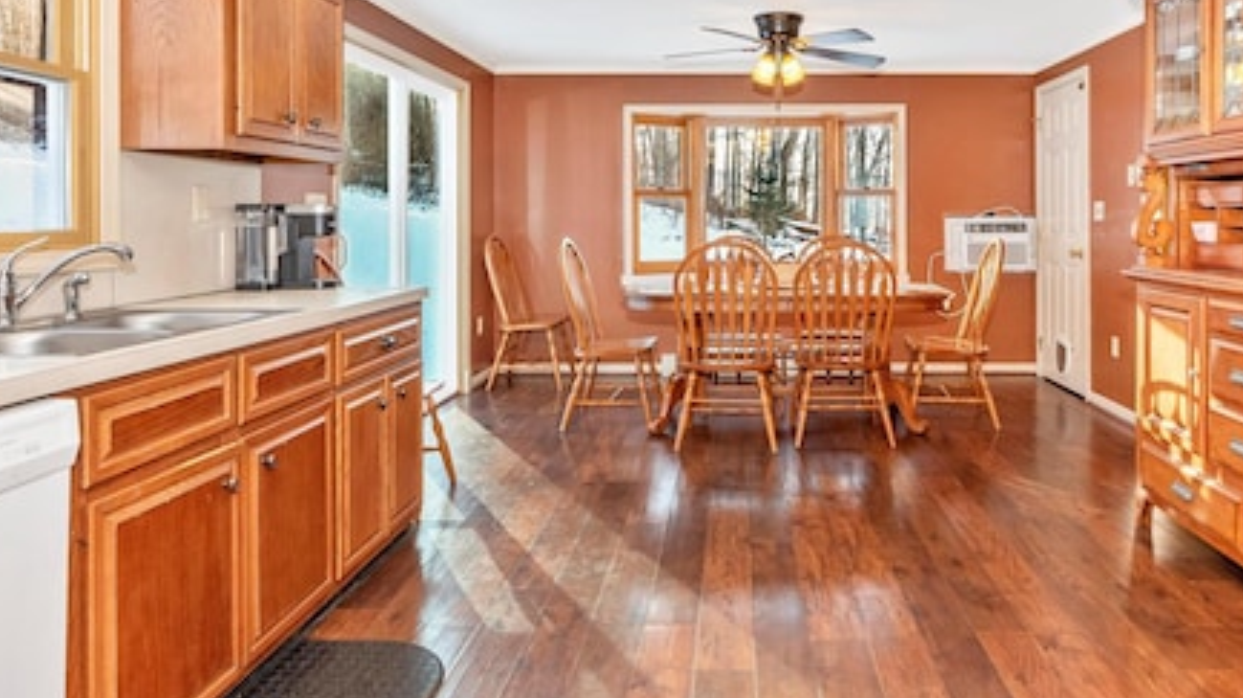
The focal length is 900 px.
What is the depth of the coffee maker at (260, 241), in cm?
317.0
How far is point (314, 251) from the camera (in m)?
3.246
